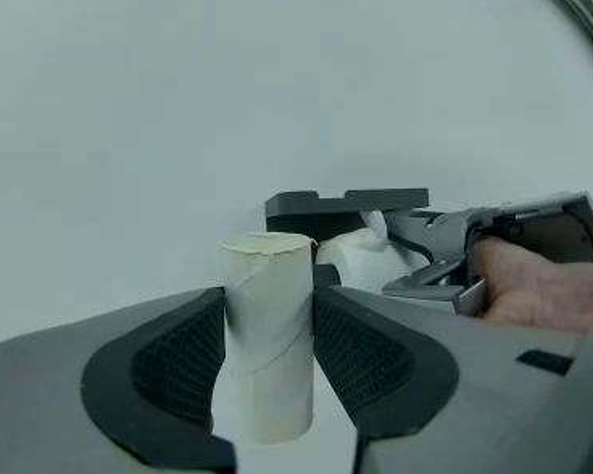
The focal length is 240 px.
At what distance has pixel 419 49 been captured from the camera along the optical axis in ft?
1.114

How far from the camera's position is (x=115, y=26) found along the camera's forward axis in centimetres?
22.2

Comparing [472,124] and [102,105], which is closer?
[102,105]

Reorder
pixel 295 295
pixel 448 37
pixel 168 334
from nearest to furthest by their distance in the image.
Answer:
pixel 168 334 < pixel 295 295 < pixel 448 37

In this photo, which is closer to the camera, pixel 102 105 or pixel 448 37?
pixel 102 105

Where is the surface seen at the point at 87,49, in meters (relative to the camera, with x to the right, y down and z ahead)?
(-0.320, -0.268, 0.216)

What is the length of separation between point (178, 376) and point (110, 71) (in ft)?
1.260

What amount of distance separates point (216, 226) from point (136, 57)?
0.275m

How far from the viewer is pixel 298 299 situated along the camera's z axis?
11.3cm

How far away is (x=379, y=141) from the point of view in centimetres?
32.5

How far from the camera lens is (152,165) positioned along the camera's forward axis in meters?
0.260

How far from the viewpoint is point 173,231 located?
27.4 cm

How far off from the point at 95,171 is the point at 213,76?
205mm

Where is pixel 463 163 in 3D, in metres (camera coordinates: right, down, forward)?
(0.285, -0.109, 0.363)

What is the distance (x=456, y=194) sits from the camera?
360mm

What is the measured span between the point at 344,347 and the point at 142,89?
0.358m

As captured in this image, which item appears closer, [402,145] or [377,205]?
[377,205]

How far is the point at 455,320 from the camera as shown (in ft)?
0.259

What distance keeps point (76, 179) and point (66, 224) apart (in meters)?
0.061

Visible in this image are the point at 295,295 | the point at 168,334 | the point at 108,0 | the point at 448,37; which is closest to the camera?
the point at 168,334

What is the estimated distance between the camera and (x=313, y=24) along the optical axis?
0.962 ft

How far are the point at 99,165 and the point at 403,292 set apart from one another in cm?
34.7

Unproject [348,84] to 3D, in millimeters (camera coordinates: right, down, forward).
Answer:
(83, -220, 310)
